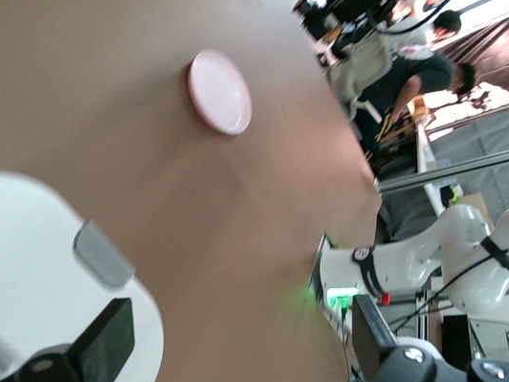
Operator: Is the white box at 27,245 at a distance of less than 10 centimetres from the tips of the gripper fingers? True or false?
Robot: false
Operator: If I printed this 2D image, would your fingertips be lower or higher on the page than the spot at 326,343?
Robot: higher
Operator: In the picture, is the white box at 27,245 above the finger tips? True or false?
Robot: true
